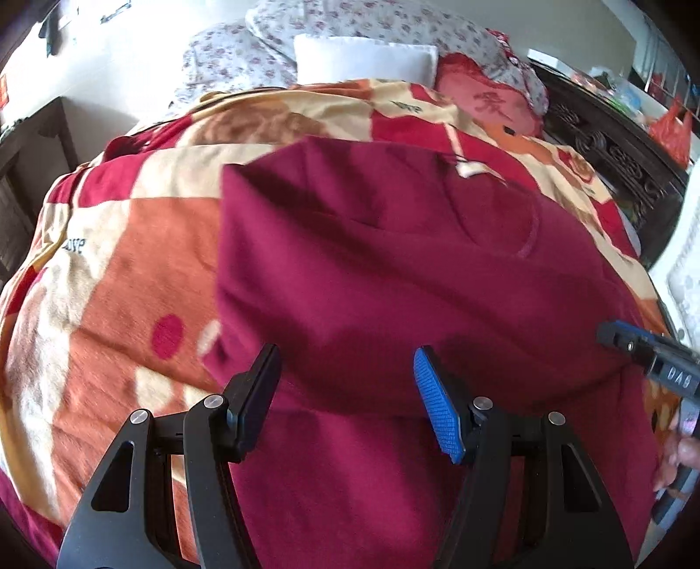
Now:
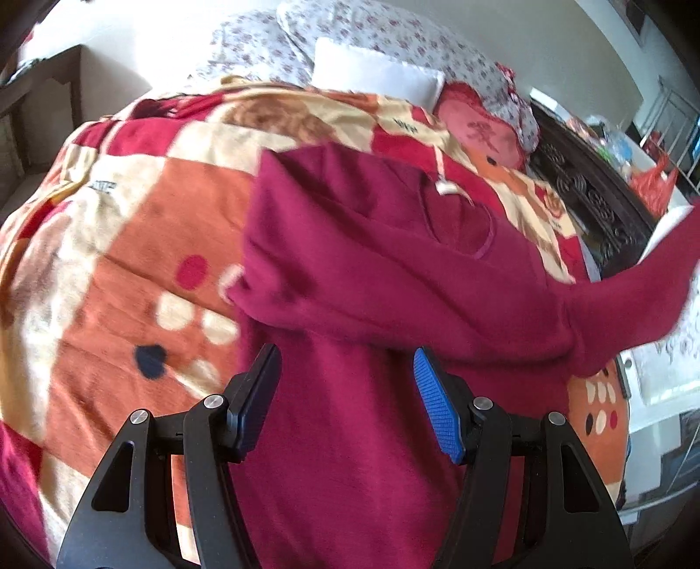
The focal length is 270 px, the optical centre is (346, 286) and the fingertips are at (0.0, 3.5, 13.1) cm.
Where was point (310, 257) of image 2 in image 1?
[300, 301]
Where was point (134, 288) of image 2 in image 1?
[110, 364]
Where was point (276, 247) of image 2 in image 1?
[253, 295]
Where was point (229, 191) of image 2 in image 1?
[201, 227]
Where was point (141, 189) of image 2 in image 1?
[110, 242]
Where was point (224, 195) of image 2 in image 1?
[195, 233]
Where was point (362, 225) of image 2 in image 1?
[370, 241]
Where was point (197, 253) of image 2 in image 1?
[171, 312]
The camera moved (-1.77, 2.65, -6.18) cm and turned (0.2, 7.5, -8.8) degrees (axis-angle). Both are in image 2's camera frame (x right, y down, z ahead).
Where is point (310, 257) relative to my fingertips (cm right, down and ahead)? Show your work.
In image 1: (300, 301)
Lens distortion: small
Without the rotation = (300, 301) rotated by (-0.2, -7.5, 8.8) degrees = (261, 292)
Disparity in x = 261 - 310 = -49 px
Pixels from centre = 261 - 346 = -85 px
Depth = (focal length * move right - pixels from centre * move ahead) / disparity = (270 * (-1.77) - (-85) * (-6.18)) / (-49) = (-477.9 - 525.3) / (-49) = -1003.2 / (-49) = 20.5 cm
Right of the camera = (x - centre x) * depth / focal length = (310 - 346) * 20.5 / 270 = -2.7 cm
Down from the camera = (y - centre y) * depth / focal length = (257 - 286) * 20.5 / 270 = -2.2 cm
From the fingertips = (right, down, depth) - fingertips = (-2.7, -2.2, 20.5) - (0.0, 3.5, 13.1) = (-2.7, -5.7, 7.4) cm
Would closing now pinch that exact spot? no
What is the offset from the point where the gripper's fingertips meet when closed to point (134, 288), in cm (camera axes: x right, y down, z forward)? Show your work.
In image 1: (110, 364)
Lens distortion: too large to triangulate
Depth ≈ 16.7 cm
Right of the camera ≈ -16.9 cm
Down from the camera ≈ 0.2 cm
From the fingertips = (right, down, depth) - fingertips = (-16.9, 0.2, 16.7) - (0.0, 3.5, 13.1) = (-16.9, -3.3, 3.6) cm
Would closing now pinch that exact spot? no
